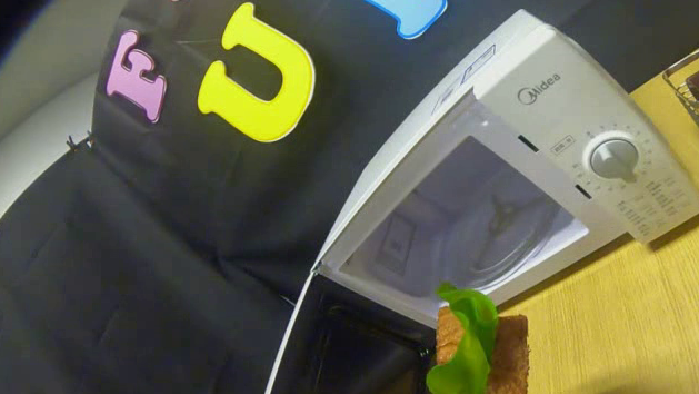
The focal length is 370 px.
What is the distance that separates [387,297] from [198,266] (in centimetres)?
98.6

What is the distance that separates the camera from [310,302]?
0.365 m

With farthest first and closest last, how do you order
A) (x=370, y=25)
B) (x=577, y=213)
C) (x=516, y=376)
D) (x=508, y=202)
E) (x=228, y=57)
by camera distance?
(x=228, y=57)
(x=370, y=25)
(x=508, y=202)
(x=577, y=213)
(x=516, y=376)

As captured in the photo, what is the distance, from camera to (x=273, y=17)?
25.59 inches

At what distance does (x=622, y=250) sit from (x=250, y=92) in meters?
0.776

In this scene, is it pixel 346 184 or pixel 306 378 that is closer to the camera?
pixel 306 378

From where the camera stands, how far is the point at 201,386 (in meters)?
1.091

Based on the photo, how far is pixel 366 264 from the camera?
454 millimetres

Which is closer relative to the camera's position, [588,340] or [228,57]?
[588,340]

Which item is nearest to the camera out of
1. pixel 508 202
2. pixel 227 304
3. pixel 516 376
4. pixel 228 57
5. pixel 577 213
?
pixel 516 376

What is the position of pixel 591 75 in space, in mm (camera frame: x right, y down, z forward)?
(151, -103, 190)

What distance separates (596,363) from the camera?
22.4cm

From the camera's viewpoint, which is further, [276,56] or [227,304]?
[227,304]

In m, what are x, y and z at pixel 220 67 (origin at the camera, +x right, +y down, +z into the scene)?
(-0.327, -0.345, 0.761)

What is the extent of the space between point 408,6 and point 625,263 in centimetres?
56.8

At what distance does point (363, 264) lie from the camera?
45.4 cm

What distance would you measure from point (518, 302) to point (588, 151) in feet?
0.827

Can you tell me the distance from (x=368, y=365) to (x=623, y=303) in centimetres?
27.4

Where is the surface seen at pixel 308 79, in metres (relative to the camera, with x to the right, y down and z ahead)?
(-0.100, -0.269, 0.701)

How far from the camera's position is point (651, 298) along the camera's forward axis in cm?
21.3

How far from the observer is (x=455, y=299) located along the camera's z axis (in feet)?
0.433

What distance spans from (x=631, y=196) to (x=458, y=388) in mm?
238

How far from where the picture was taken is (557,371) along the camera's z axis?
0.259m
